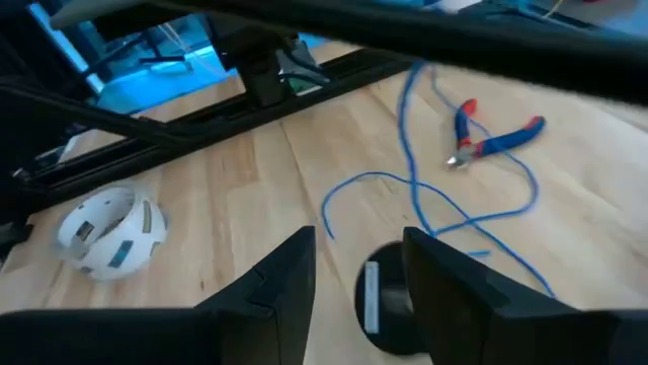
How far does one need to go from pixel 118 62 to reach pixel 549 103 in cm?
343.0

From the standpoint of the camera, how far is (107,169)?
1.434 feet

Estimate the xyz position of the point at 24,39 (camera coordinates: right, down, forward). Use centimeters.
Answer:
(-196.0, -92.4, 208.2)

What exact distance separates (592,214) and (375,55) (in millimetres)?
344

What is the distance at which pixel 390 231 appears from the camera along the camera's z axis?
286mm

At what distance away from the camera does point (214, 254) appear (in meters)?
0.313

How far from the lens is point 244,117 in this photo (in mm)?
441

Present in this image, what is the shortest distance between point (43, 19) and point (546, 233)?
311.7cm

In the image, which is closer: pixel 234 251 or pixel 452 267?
pixel 452 267

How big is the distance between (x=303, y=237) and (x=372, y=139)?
0.295m

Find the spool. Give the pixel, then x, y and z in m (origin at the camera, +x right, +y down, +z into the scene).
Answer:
(390, 298), at (0.045, 0.085, 0.242)

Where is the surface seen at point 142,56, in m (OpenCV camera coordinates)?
(-1.660, -1.120, 2.862)

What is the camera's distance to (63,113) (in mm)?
371

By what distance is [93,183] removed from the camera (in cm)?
43.4

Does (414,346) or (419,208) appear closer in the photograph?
(414,346)

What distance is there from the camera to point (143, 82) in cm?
277.1

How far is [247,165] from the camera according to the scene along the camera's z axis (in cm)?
39.7

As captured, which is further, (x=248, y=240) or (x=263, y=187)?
(x=263, y=187)
